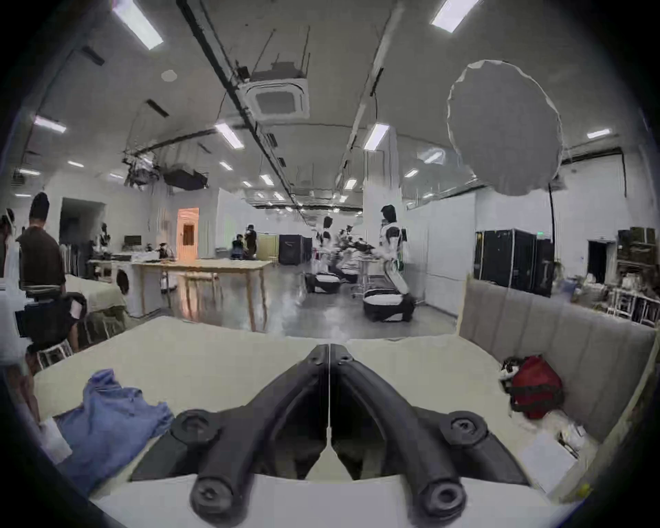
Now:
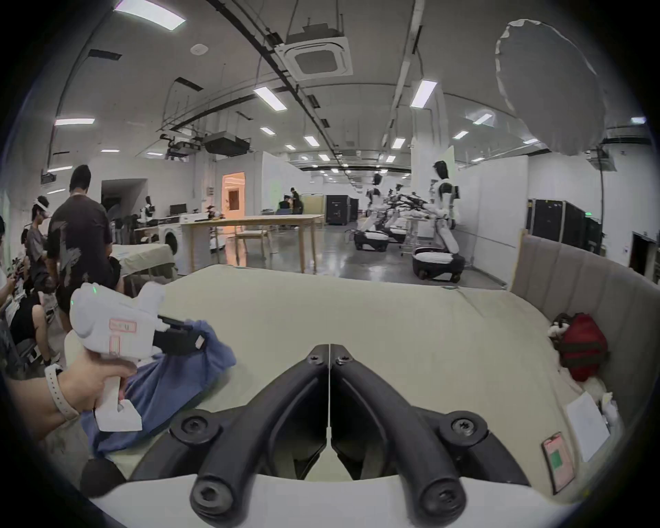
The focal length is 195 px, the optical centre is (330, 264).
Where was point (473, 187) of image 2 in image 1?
[422, 225]
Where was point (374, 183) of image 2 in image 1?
[325, 225]
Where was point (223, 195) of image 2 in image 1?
[178, 229]
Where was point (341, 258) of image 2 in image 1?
[293, 302]
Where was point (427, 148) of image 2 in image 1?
[378, 189]
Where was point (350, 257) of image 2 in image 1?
[302, 301]
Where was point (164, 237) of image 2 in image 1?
[116, 275]
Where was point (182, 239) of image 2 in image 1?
[133, 279]
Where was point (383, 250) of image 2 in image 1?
[335, 292]
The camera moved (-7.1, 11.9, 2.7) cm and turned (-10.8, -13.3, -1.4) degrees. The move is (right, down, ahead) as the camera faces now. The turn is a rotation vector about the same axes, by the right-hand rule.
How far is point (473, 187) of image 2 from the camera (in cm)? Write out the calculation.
Match in image 1: (422, 225)
Lens distortion: too large to triangulate
Depth ≈ 256.6 cm
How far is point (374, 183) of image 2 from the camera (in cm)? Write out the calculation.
Match in image 1: (325, 225)
Lens distortion: small
Corrected for the turn = (325, 225) rotated by (10.8, 13.3, 1.4) degrees = (374, 184)
Parallax in y = 184 - 183 = 1 px, too small to triangulate
Depth ≈ 357.9 cm
